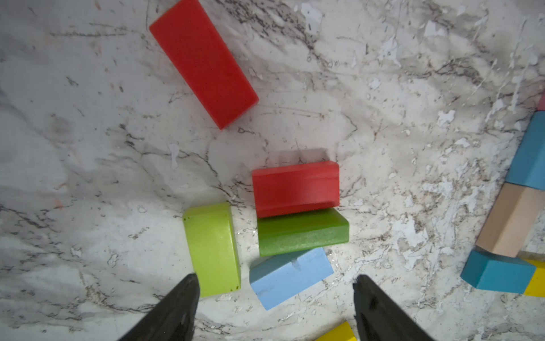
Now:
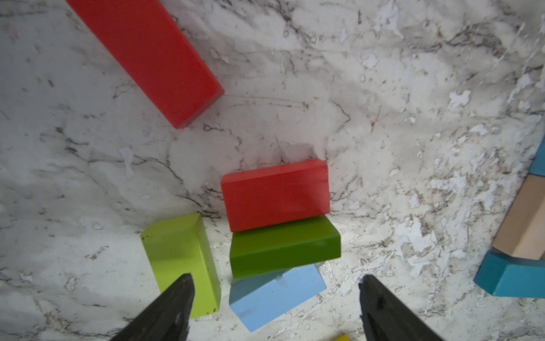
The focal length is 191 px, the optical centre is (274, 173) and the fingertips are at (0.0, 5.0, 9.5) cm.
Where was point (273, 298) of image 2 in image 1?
[287, 280]
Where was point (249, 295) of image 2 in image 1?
[268, 276]
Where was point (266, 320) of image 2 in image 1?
[279, 300]
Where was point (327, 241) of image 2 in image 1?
[336, 229]
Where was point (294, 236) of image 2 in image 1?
[310, 223]
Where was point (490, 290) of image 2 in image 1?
[474, 283]
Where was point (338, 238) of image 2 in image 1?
[347, 227]
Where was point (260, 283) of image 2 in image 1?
[277, 265]
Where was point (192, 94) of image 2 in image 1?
[236, 102]
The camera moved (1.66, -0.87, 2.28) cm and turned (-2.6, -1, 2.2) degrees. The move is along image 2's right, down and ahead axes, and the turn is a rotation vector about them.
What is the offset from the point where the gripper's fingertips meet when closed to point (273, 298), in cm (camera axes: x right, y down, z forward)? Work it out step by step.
Match in image 1: (287, 280)
Lens distortion: small
Corrected for the turn = (287, 280) rotated by (2.6, 1, -2.2) degrees = (294, 268)
Shift in y = 268 - 298 = -30 px
Pixels from centre = 268 - 173 = 95 px
Depth = (focal length * move down - pixels from centre * move ahead) / shift = (191 * (-0.87) - 95 * 2.28) / (-30) = (-166.17 - 216.6) / (-30) = -382.77 / (-30) = 12.8 cm
Right of the camera ≈ -0.1 cm
Down from the camera ≈ 7.8 cm
Offset = (right, down, depth) - fingertips = (-0.1, 7.8, 12.8) - (0.0, 5.0, 9.5) = (-0.1, 2.8, 3.3) cm
Between the fingers? no
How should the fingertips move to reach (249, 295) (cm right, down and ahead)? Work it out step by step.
Match in image 1: (268, 276)
Lens distortion: small
Corrected for the turn = (268, 276) rotated by (2.6, 1, -2.2) degrees = (275, 265)
Shift in y = 265 - 295 = -30 px
Pixels from centre = 265 - 173 = 92 px
Depth = (focal length * move down - pixels from centre * move ahead) / shift = (191 * (-0.87) - 92 * 2.28) / (-30) = (-166.17 - 209.76) / (-30) = -375.93 / (-30) = 12.5 cm
Right of the camera ≈ -1.6 cm
Down from the camera ≈ 7.5 cm
Offset = (right, down, depth) - fingertips = (-1.6, 7.5, 12.5) - (0.0, 5.0, 9.5) = (-1.6, 2.5, 3.0) cm
Between the fingers? no
